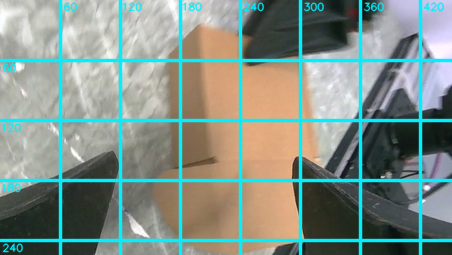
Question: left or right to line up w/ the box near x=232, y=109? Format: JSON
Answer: {"answer": "right"}

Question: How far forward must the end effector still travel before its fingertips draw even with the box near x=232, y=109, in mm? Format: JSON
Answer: {"answer_mm": 71}

